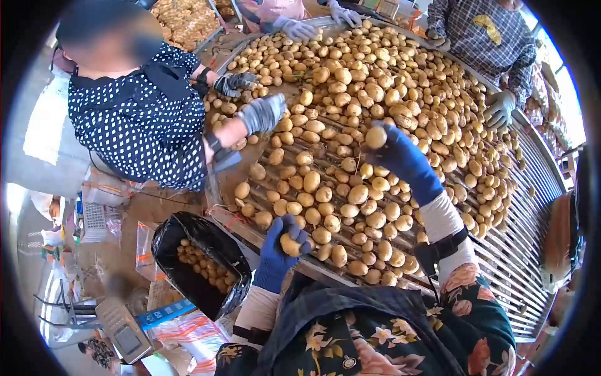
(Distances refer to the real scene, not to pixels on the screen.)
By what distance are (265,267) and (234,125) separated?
1.033 ft

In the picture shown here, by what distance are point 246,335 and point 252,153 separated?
0.469 meters

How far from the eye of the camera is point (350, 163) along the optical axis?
0.454 meters

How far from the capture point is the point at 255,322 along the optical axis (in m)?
0.303

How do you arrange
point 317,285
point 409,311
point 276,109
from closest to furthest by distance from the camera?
point 409,311 < point 276,109 < point 317,285

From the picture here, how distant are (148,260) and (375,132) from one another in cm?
126.2

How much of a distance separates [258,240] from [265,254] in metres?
0.072

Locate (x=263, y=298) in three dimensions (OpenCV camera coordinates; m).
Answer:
(-0.068, 0.212, 0.341)

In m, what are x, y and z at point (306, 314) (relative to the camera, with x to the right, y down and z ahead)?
(0.012, 0.173, 0.234)

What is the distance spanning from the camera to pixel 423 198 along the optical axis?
1.012ft

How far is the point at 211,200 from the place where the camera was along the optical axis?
19.00 inches

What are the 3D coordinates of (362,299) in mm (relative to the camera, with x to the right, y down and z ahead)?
(96, 157, 242)

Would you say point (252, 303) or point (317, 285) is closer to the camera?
point (252, 303)

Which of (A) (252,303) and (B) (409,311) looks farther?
(A) (252,303)

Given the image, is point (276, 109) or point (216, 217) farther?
point (216, 217)

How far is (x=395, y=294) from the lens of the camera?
23.9 cm

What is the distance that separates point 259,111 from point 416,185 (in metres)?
0.365

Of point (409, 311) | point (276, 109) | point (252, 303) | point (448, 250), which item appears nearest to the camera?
point (409, 311)

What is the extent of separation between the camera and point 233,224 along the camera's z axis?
45.6 cm

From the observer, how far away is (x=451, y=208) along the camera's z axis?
26.5 centimetres

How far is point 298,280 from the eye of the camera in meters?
0.539

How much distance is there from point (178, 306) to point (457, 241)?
102.7 centimetres

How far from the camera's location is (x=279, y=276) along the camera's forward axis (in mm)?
380
